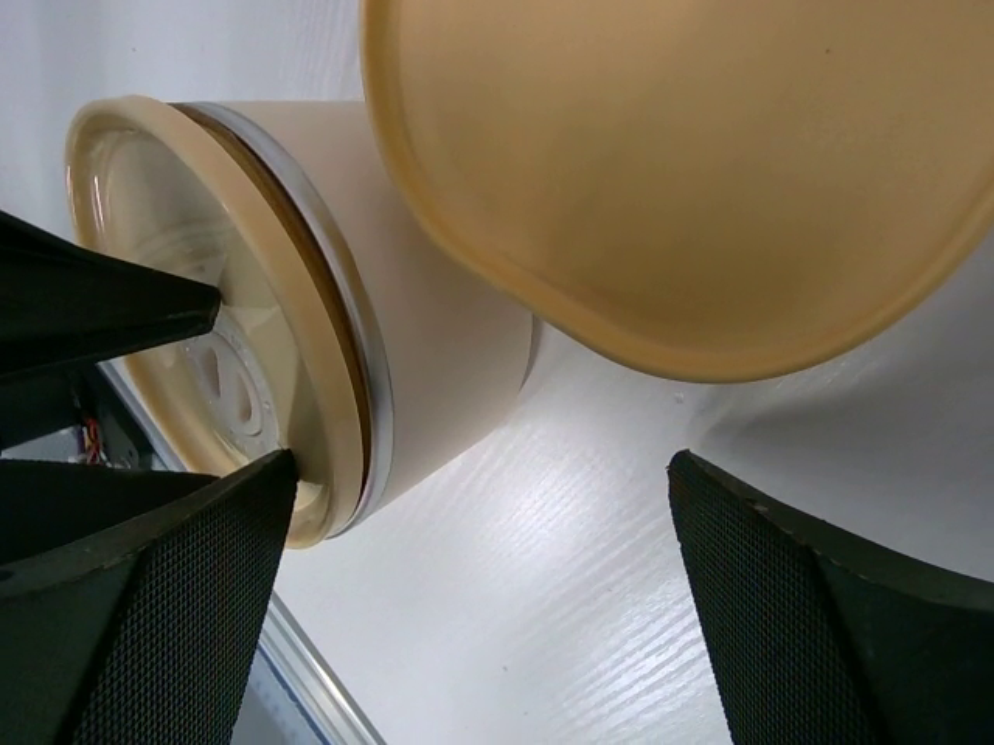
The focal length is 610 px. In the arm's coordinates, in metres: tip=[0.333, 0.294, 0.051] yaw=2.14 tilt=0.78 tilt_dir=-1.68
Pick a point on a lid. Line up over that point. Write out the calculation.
Lid: at (160, 194)
Going straight down, the gripper lands at: (562, 406)
Offset right in the image ≈ -0.062 m
Offset up in the image ≈ 0.061 m
Image right, in the arm's axes = (cos(yaw), sin(yaw)) = (cos(2.14), sin(2.14)) = (-0.539, 0.842)
Image up, in the arm's axes = (-sin(yaw), cos(yaw)) = (-0.842, -0.539)
Move = offset right × image right + offset up × image up = -0.062 × (-0.539, 0.842) + 0.061 × (-0.842, -0.539) = (-0.018, -0.085) m
Target = tip + move = (0.333, 0.294) + (-0.018, -0.085) = (0.315, 0.209) m
Length of the move = √((-0.018)² + (-0.085)²) = 0.087 m
Lined up already (within 0.02 m)? 0.087 ≥ 0.02, so no
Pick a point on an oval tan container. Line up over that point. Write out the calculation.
Oval tan container: at (406, 349)
Going straight down, the gripper lands at: (562, 406)
Offset right in the image ≈ -0.010 m
Offset up in the image ≈ 0.031 m
Image right, in the arm's axes = (cos(yaw), sin(yaw)) = (cos(2.14), sin(2.14)) = (-0.539, 0.842)
Image up, in the arm's axes = (-sin(yaw), cos(yaw)) = (-0.842, -0.539)
Move = offset right × image right + offset up × image up = -0.010 × (-0.539, 0.842) + 0.031 × (-0.842, -0.539) = (-0.021, -0.025) m
Target = tip + move = (0.333, 0.294) + (-0.021, -0.025) = (0.312, 0.269) m
Length of the move = √((-0.021)² + (-0.025)²) = 0.033 m
Lined up already (within 0.02 m)? 0.033 ≥ 0.02, so no
